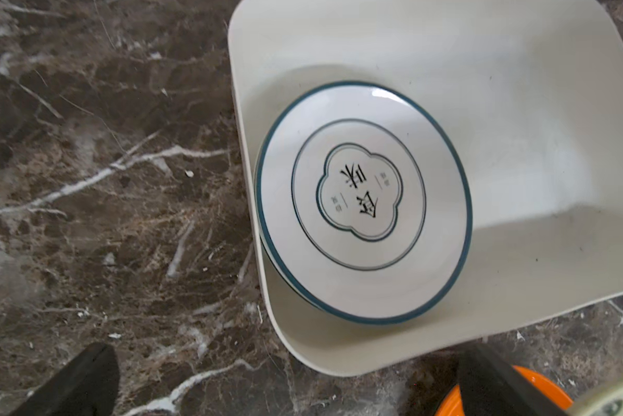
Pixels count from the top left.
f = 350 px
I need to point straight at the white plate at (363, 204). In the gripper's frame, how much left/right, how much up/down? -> Right 0.063 m, down 0.064 m.
